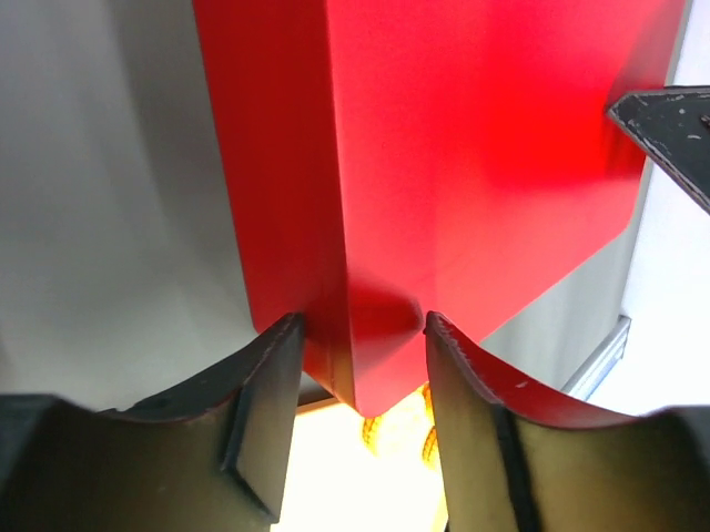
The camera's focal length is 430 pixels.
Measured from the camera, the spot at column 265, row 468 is 4 inches away.
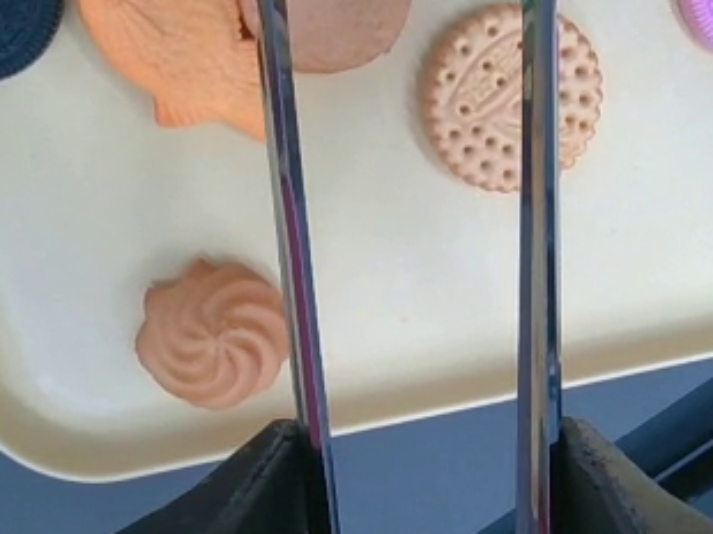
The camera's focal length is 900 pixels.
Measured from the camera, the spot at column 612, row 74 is 10 inches away.
